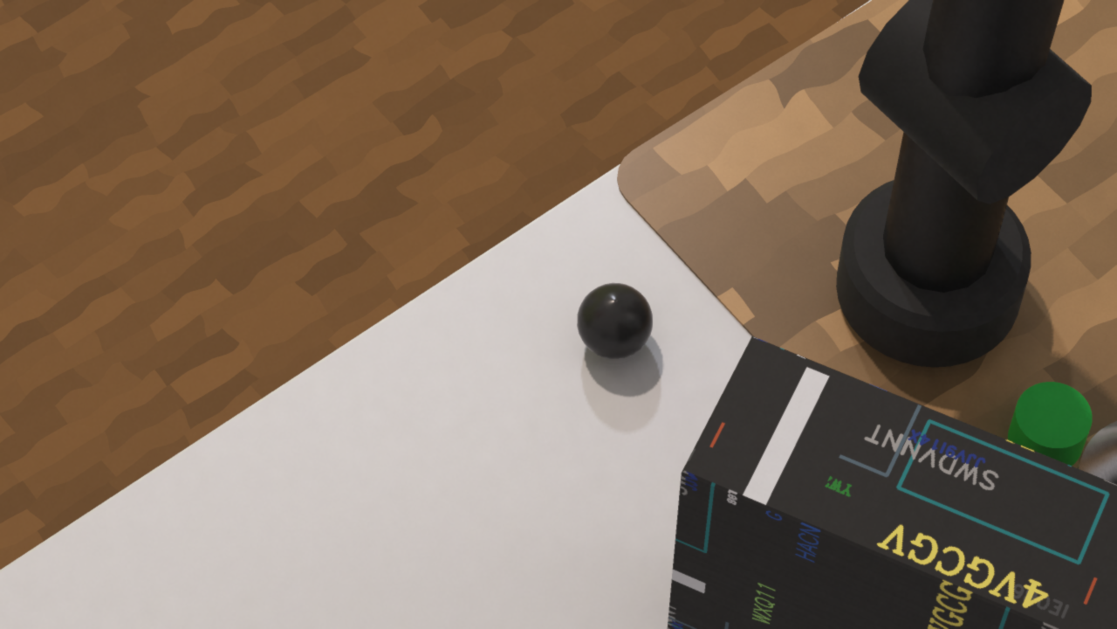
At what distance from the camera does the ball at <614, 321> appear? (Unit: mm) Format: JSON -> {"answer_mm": 1008}
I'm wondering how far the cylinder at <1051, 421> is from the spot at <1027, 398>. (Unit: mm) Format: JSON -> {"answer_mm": 13}
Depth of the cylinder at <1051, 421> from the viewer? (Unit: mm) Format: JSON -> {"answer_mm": 992}
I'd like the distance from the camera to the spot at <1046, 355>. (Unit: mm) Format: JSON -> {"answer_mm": 1031}
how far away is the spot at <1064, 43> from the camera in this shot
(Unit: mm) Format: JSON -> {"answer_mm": 1112}
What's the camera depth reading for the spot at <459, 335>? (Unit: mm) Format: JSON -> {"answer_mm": 1037}
